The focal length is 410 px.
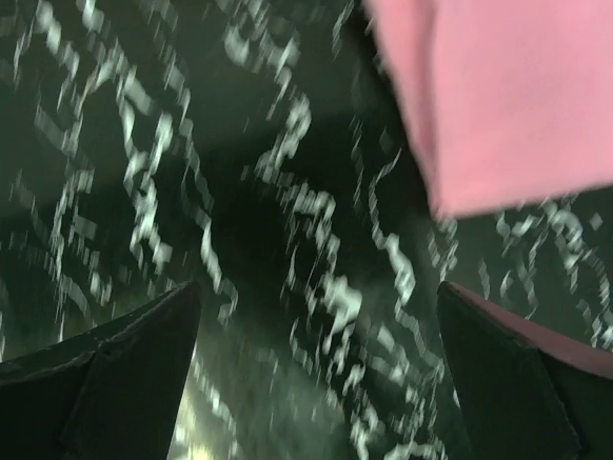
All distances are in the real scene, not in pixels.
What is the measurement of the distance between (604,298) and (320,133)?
274 millimetres

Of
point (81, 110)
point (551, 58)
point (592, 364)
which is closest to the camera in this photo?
point (592, 364)

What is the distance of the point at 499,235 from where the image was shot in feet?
1.09

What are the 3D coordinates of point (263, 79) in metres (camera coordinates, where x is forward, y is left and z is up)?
(0.330, 0.034, 0.119)

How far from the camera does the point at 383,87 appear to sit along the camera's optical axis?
33.0cm

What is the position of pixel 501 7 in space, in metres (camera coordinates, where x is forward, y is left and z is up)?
(0.290, -0.140, 0.159)

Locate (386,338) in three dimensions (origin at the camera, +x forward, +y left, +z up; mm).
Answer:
(332, -65, -88)

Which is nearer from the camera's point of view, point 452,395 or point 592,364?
point 592,364

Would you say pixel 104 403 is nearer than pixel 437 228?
Yes

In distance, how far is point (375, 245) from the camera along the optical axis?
33.1 cm

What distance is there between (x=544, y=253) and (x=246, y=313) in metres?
0.25

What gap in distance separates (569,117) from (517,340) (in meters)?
0.28

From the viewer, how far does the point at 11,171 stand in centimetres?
32.8

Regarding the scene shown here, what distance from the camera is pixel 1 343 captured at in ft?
1.08

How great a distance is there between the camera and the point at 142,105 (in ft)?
1.08

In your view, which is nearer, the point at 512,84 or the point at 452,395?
the point at 512,84

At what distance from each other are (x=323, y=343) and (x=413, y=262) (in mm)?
98

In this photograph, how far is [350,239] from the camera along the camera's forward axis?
1.085ft

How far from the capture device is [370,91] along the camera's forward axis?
330 mm

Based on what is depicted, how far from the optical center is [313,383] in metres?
0.33

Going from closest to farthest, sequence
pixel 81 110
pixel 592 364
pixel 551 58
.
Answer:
pixel 592 364, pixel 551 58, pixel 81 110

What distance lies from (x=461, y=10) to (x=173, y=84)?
222mm

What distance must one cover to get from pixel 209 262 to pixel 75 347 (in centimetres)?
24.2
